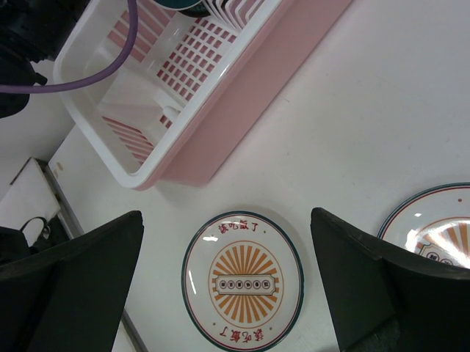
For alignment with the plate located at (242, 276), would you move the gripper left or right? Right
What is the forward (approach-axis) distance from the jaw tips to the plate located at (242, 276)? No need to be exact. 7 centimetres
